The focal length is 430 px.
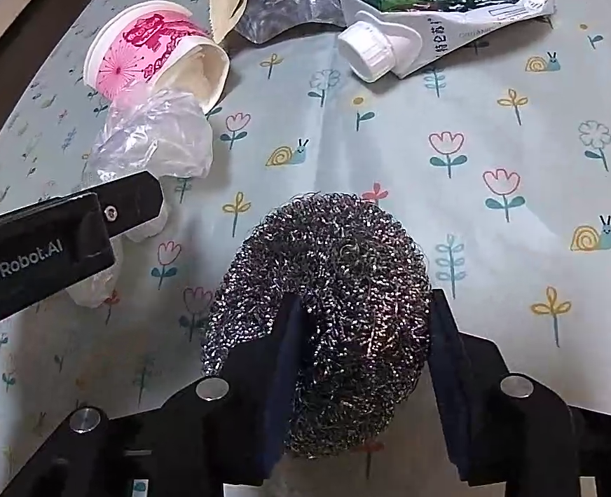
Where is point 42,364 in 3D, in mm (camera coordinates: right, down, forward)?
(-143, 66, 198)

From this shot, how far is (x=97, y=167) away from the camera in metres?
0.177

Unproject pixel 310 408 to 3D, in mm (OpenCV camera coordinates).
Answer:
(0, 44, 113)

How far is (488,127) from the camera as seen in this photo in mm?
173

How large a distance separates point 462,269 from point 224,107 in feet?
0.516

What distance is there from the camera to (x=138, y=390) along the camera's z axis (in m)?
0.174

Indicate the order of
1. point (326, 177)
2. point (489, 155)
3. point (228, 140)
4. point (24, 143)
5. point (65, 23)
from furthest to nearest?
point (65, 23) → point (24, 143) → point (228, 140) → point (326, 177) → point (489, 155)

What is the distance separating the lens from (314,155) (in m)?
0.195

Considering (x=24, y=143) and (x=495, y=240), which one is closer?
(x=495, y=240)

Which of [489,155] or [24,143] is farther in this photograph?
[24,143]

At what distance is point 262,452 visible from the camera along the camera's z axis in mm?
70

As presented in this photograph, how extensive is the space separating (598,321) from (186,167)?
178 millimetres

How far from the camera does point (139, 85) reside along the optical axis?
20.7cm

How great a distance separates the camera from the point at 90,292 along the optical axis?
0.579ft

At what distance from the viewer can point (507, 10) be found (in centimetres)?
16.3

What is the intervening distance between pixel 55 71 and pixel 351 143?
13.60 inches

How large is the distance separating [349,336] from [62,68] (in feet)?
1.321

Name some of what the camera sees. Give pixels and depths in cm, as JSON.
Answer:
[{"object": "round steel-wool scouring ball", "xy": [333, 289], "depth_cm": 11.9}]
